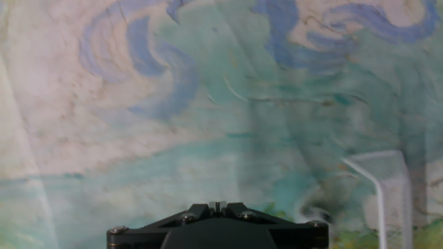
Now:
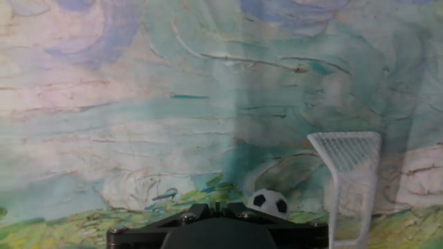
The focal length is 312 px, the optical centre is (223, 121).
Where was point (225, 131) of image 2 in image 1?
[273, 162]
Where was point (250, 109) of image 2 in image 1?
[291, 141]
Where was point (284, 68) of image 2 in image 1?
[314, 103]
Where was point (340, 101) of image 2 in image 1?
[364, 125]
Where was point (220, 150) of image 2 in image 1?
[270, 179]
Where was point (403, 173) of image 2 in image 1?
[428, 184]
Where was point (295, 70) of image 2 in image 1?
[323, 104]
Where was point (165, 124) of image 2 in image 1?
[223, 160]
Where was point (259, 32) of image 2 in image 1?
[292, 77]
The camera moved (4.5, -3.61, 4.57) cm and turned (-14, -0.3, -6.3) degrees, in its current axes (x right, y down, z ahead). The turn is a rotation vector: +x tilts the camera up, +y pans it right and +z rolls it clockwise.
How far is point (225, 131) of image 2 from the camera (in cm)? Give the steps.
Same point in image 1: (273, 162)
Lens distortion: small
With the camera's turn undone = (273, 162) rotated by (14, 0.3, 6.3) degrees = (274, 91)
Disparity in x = 274 − 225 = 49 px
Pixels from centre = 274 − 223 = 51 px
Depth = (focal length × move right − pixels from centre × move ahead) / disparity = (312 × 4.5 − 51 × 4.57) / 49 = (1404 − 233.07) / 49 = 1170.93 / 49 = 23.9 cm
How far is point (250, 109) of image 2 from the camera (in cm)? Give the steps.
Same point in image 1: (291, 141)
Lens distortion: small
With the camera's turn undone = (291, 141) rotated by (14, 0.3, 6.3) degrees = (295, 72)
Disparity in x = 295 − 250 = 45 px
Pixels from centre = 295 − 223 = 72 px
Depth = (focal length × move right − pixels from centre × move ahead) / disparity = (312 × 4.5 − 72 × 4.57) / 45 = (1404 − 329.04) / 45 = 1074.96 / 45 = 23.9 cm
